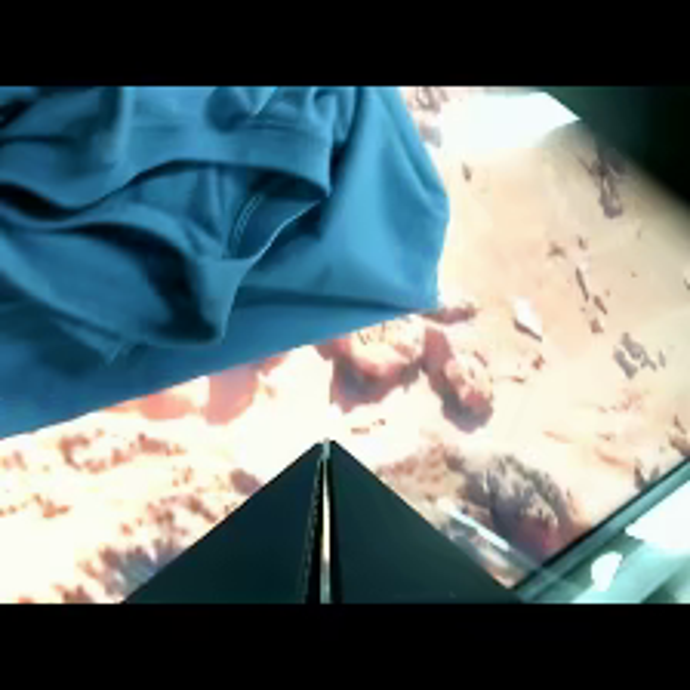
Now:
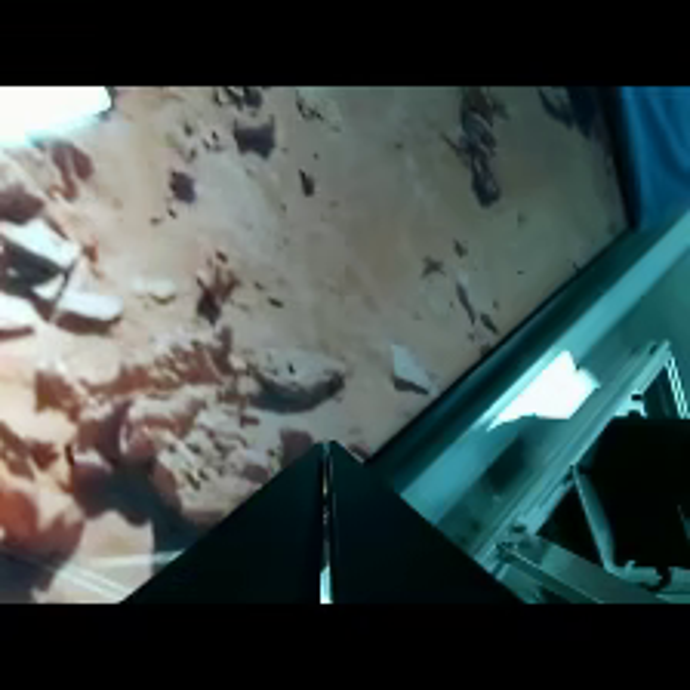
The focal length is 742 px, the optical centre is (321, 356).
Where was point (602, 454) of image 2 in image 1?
out of view
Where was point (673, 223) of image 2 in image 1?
out of view
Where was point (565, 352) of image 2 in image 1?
out of view
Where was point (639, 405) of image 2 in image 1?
out of view
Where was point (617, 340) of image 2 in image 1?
out of view
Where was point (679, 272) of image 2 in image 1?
out of view
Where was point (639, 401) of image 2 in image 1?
out of view
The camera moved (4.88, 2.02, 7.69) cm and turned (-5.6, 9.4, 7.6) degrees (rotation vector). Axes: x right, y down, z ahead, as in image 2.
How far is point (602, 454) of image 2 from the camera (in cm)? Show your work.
Match in image 1: out of view, so can't triangulate
Depth by eye ≈ 68.0 cm
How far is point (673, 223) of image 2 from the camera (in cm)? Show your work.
Match in image 1: out of view, so can't triangulate
Depth by eye ≈ 87.4 cm
